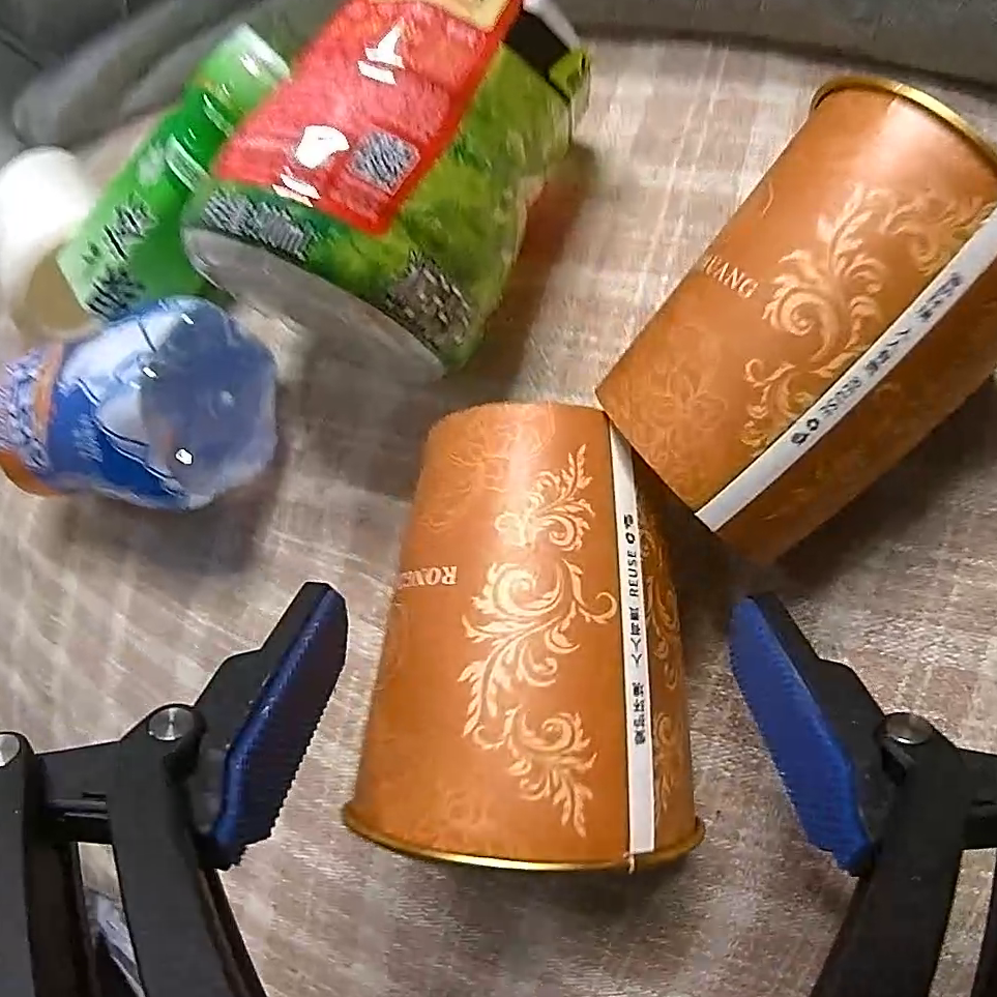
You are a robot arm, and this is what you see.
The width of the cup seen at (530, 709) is 5 centimetres.
